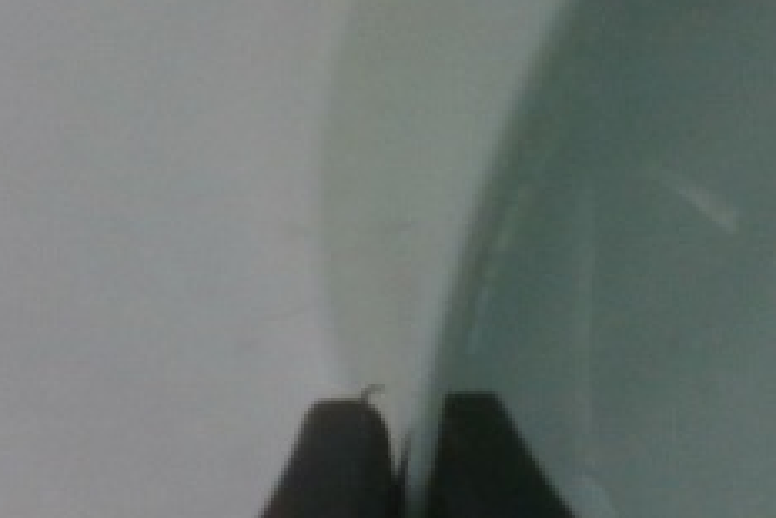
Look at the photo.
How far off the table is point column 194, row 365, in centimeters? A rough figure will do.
Roughly 0 centimetres.
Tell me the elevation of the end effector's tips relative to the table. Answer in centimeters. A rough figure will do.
Roughly 13 centimetres.
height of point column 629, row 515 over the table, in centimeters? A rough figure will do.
Roughly 11 centimetres.
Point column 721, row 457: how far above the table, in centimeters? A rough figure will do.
Roughly 11 centimetres.
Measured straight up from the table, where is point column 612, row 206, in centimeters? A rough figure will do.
Roughly 11 centimetres.
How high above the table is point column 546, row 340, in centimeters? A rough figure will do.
Roughly 11 centimetres.
